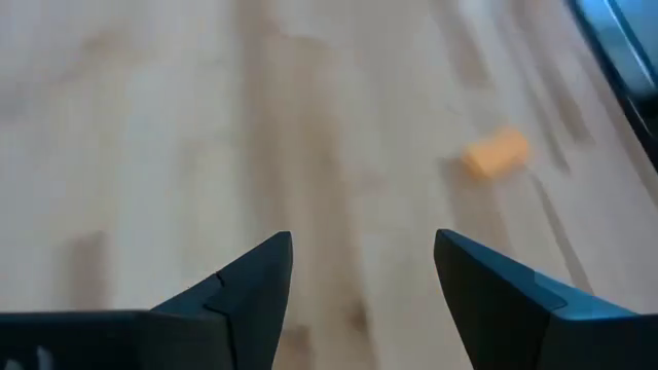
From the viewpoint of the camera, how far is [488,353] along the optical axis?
0.250 ft

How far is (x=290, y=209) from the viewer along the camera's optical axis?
0.267 meters

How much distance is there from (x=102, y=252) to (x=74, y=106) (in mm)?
128

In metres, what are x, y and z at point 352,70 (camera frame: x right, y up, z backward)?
(0.020, 0.116, -0.327)

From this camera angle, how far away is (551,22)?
401 millimetres

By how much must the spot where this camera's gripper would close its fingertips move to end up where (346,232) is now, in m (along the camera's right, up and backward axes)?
(0.002, -0.016, -0.158)

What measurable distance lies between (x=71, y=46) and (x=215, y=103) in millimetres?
136

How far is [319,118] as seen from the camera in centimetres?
30.1

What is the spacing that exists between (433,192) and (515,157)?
9.2 cm

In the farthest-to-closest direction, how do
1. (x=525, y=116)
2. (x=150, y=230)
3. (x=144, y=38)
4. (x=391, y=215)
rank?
1. (x=525, y=116)
2. (x=144, y=38)
3. (x=391, y=215)
4. (x=150, y=230)

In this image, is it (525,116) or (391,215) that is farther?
(525,116)

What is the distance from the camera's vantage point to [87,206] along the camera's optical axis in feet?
0.800

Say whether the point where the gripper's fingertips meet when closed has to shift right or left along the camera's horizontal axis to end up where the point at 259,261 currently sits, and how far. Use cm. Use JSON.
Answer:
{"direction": "left", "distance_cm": 2.8}

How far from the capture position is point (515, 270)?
0.245 feet

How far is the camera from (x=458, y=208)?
29.0 cm

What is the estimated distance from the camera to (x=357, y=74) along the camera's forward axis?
326 mm

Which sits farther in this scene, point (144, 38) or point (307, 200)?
point (144, 38)

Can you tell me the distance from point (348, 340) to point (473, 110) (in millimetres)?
247

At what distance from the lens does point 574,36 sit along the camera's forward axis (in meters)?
0.397

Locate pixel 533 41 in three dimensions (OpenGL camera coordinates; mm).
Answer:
(233, 171, -383)

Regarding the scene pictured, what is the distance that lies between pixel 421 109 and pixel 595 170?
7.32 inches

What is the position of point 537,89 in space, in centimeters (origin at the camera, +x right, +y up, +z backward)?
(22.1, 10.6, -35.6)

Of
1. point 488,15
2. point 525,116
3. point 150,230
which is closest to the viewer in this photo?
point 150,230

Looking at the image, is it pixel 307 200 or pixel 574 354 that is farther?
pixel 307 200

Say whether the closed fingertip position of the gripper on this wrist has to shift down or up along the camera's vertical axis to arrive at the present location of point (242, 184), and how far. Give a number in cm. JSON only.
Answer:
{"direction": "up", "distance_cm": 2.2}

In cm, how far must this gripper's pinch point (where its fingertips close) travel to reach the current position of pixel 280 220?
16.1

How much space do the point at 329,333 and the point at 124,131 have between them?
22.7 cm
